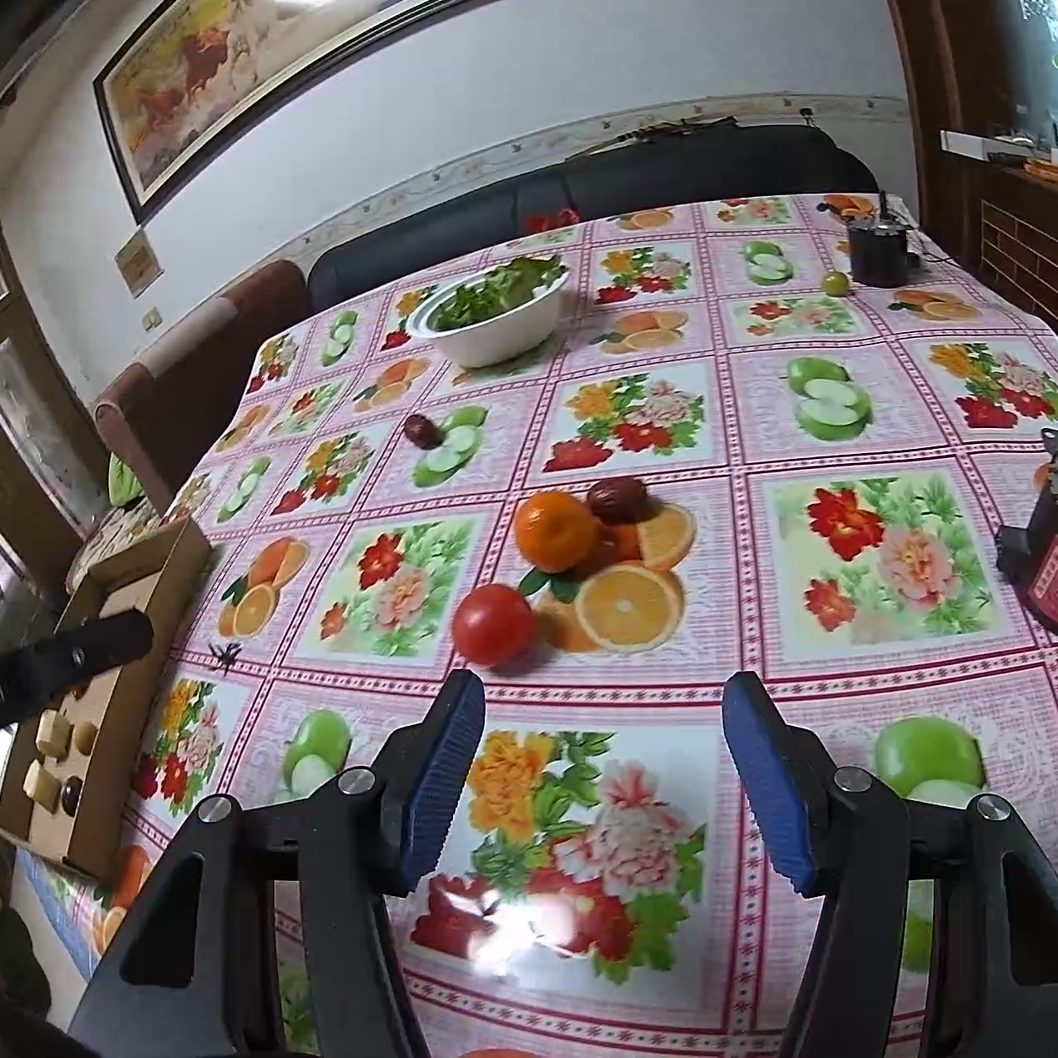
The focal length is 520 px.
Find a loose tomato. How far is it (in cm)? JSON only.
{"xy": [496, 627], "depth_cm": 19.4}
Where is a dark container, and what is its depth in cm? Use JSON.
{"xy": [879, 254], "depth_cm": 34.4}
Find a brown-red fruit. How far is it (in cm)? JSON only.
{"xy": [618, 500], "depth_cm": 24.2}
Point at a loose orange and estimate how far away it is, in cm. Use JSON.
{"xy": [554, 531], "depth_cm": 21.8}
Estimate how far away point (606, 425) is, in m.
0.309
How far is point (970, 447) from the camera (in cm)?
21.6
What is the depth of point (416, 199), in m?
1.398
